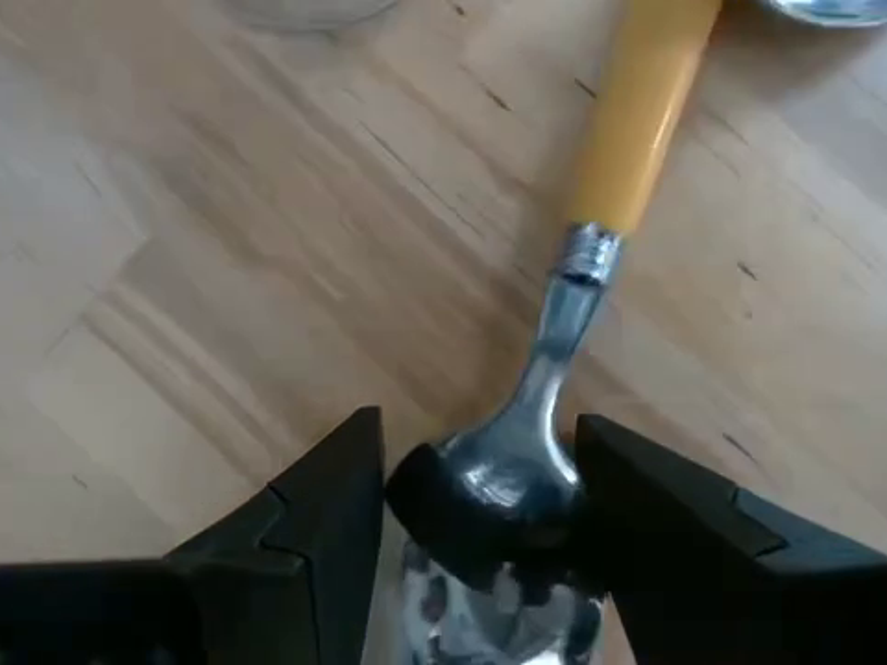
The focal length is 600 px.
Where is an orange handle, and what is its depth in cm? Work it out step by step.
Location: (662, 37)
Opposite edges: (599, 94), (676, 122)
Span in the image = sqrt((676 - 599)**2 + (122 - 94)**2) = 82 px
Real span ~ 1.5 cm
Distance = focal length * real span / span in the image = 600 * 1.5 / 82 = 11.0 cm
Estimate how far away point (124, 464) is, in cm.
11.2
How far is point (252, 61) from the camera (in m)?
0.115
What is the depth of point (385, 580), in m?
0.110
